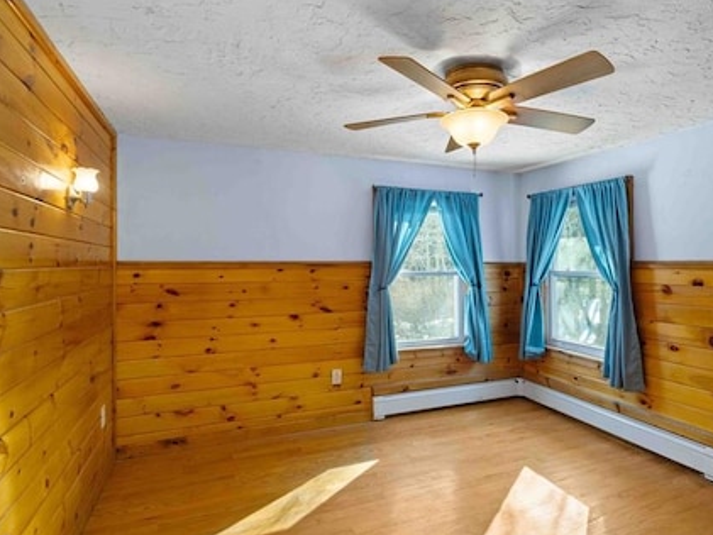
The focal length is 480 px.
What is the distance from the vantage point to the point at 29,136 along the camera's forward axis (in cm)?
193

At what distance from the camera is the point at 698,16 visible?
1.66 meters

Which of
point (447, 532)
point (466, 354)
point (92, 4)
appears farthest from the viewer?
point (466, 354)

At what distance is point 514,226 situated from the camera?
4691 mm

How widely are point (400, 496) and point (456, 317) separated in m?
2.06

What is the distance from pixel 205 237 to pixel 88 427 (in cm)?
150

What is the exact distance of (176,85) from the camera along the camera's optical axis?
255 cm

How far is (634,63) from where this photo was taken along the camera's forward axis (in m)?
2.07

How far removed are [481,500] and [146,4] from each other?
2850mm

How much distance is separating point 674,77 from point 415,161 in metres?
2.24

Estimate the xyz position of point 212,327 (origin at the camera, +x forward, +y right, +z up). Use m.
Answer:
(3.70, -1.06, -0.46)

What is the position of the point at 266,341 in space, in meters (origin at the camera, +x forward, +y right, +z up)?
(3.83, -0.68, -0.58)

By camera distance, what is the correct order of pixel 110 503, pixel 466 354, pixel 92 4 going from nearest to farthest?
1. pixel 92 4
2. pixel 110 503
3. pixel 466 354

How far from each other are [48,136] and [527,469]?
3192 millimetres

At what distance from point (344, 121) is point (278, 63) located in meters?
0.88

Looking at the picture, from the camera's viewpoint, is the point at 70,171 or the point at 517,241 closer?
the point at 70,171

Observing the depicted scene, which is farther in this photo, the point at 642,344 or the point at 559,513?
the point at 642,344

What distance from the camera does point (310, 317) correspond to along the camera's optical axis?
395 cm

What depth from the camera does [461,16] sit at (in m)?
1.72

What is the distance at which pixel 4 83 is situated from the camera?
171cm

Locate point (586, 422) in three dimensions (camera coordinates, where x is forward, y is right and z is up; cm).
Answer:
(376, 191, -128)

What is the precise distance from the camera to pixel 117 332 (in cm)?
350

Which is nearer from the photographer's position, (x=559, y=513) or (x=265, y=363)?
(x=559, y=513)
